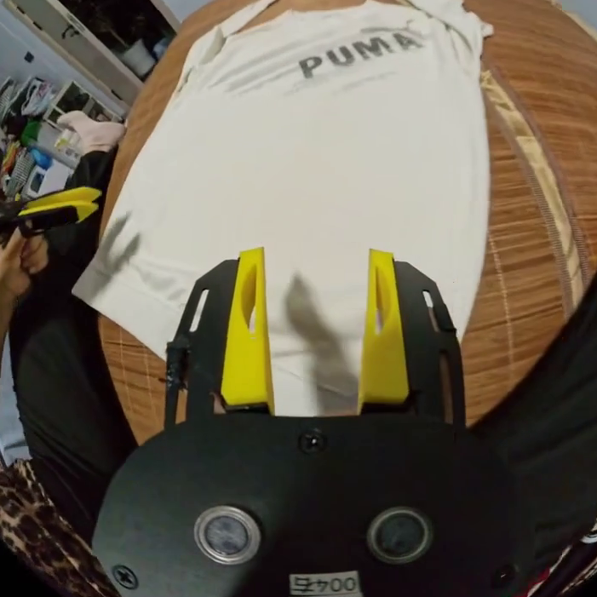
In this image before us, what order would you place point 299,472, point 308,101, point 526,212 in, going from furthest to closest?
point 308,101
point 526,212
point 299,472

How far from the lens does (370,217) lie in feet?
0.739

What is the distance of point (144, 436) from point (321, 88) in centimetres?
60.5

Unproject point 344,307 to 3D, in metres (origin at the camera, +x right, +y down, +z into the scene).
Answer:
(0.044, 0.009, 0.227)

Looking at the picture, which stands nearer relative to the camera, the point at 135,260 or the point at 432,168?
the point at 432,168

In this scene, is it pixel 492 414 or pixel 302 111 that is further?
pixel 302 111

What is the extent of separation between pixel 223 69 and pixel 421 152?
46.3cm

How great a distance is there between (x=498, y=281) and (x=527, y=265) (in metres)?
0.040

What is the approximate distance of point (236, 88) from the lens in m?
0.319

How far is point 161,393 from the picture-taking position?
303 mm

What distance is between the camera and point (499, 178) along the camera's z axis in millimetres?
178

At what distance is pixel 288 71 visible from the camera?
28.5cm

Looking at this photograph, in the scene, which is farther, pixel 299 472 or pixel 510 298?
pixel 510 298

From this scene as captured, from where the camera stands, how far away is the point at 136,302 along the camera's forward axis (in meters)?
0.327

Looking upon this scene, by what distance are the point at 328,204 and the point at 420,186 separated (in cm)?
10.2

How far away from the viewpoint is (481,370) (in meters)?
0.180

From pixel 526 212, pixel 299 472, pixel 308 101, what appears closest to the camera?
pixel 299 472

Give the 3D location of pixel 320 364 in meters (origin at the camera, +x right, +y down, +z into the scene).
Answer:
(0.020, 0.064, 0.227)

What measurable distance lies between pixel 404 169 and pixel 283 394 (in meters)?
0.270

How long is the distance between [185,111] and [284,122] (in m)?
0.262

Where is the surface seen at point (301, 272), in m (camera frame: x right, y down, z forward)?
(0.003, -0.027, 0.245)

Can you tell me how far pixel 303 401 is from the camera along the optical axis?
22.9 cm

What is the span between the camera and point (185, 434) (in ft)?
0.172
